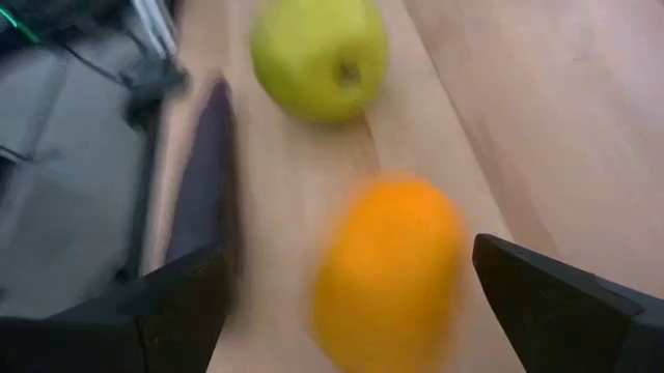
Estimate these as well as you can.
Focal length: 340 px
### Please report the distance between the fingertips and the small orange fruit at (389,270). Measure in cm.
1.2cm

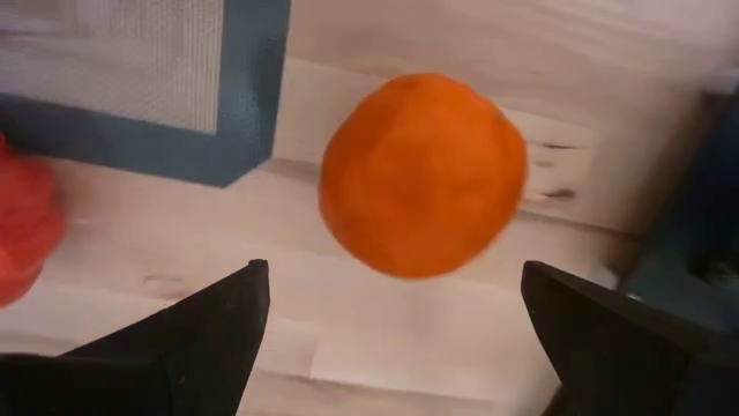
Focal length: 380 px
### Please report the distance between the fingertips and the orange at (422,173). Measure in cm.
3.2cm

